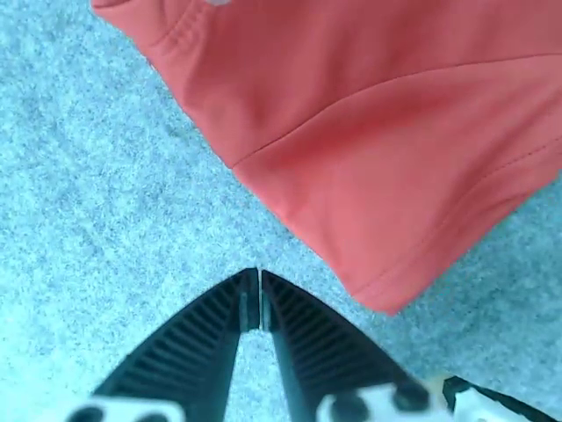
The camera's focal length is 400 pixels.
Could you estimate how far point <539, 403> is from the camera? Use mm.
204 millimetres

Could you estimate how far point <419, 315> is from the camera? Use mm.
196 millimetres

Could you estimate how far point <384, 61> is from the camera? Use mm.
158 millimetres

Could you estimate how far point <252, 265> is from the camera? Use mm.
194 millimetres

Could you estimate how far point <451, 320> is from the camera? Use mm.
196 millimetres

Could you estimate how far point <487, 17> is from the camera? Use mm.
149 millimetres

